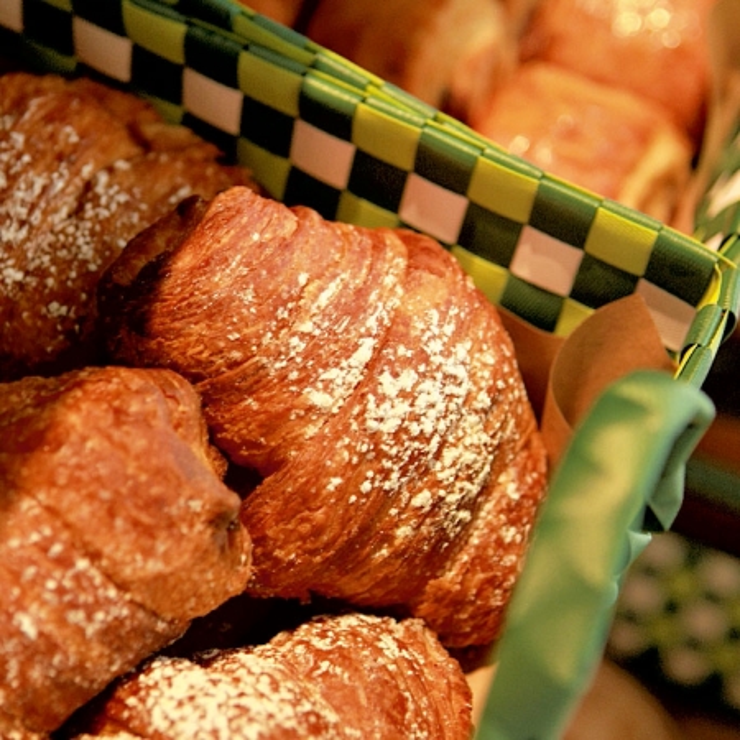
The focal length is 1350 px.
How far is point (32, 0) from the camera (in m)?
0.371
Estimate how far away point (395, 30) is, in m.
0.456
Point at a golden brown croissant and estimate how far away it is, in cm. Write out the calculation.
Pixel: (346, 402)
Edge pixels: (178, 211), (510, 589)
Span in the image = √((510 - 178)² + (589 - 211)²) = 503 px
Actual span ≈ 12.0 cm
Distance from the camera = focal length × actual span / span in the image = 1350 × 12.0 / 503 = 32.2 cm
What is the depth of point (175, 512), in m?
0.287
